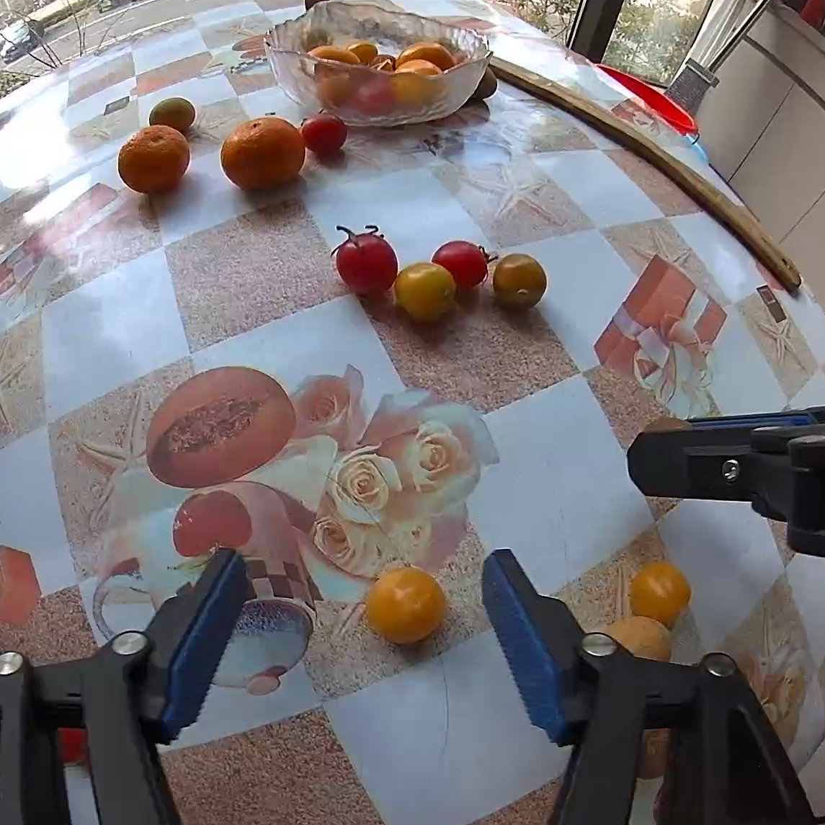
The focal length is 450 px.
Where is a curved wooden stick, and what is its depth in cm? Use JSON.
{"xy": [648, 150], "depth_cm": 20.4}
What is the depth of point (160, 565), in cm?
12.9
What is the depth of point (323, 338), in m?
0.156
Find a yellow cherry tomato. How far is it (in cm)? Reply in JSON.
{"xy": [403, 606], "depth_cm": 11.4}
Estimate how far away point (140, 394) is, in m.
0.148
